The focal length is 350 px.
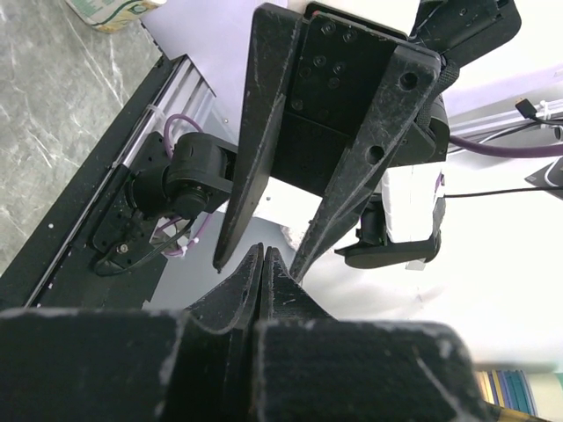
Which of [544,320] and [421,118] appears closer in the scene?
[421,118]

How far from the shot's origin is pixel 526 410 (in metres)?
1.647

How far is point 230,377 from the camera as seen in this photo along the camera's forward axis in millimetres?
54

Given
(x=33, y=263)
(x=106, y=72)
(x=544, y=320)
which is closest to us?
(x=33, y=263)

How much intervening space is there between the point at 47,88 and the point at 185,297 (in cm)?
31.4

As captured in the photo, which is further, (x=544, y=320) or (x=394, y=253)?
(x=544, y=320)

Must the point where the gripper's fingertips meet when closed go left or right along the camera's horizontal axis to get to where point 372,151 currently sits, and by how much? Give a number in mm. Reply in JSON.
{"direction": "right", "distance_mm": 48}

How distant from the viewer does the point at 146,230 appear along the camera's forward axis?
0.447 metres

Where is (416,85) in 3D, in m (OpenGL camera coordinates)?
(0.056, 0.053, -0.141)

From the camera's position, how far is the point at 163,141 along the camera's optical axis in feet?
1.673

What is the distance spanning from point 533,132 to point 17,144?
0.759 m

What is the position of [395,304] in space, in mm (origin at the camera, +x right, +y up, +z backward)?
(488, -388, -1456)

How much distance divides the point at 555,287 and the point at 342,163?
1.449 metres

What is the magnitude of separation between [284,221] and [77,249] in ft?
0.806

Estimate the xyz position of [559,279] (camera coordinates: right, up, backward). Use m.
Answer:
(0.965, -0.228, -1.176)

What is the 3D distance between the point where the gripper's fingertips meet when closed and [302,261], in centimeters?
1.9

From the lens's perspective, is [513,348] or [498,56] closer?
[498,56]

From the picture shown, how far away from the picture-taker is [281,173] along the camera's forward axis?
21.7cm

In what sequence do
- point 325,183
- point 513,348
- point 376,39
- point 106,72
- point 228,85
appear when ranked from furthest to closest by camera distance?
point 513,348 → point 228,85 → point 106,72 → point 325,183 → point 376,39

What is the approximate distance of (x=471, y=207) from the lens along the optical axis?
3.184ft

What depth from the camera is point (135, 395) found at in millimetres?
30

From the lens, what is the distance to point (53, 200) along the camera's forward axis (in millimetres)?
357

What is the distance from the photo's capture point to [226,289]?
9.6 centimetres

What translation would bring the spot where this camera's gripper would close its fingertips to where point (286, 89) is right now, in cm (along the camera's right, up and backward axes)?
(0.9, 7.6, -1.1)

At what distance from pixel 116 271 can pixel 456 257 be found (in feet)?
3.610

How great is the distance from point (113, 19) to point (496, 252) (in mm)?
1210

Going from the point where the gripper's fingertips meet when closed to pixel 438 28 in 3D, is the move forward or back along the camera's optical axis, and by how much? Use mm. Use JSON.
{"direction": "forward", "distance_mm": 50}
